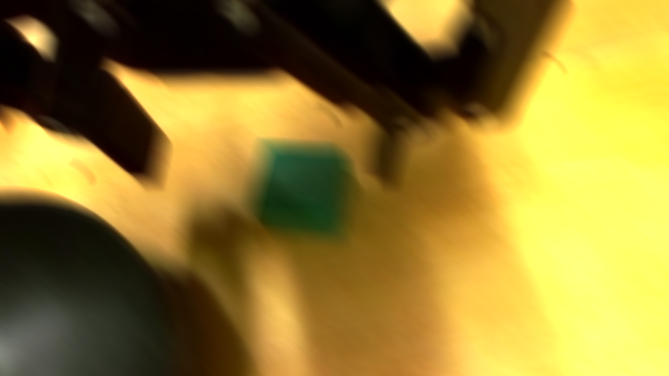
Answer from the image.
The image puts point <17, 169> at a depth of 0.237 metres.
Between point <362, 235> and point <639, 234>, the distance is 0.136 metres.
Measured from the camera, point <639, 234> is 0.192 metres away.
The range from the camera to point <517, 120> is 0.222 metres.
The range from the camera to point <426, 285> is 0.194 metres.
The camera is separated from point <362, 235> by 0.205 metres.
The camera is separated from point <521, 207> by 0.204 metres.
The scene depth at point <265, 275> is 0.199 metres.
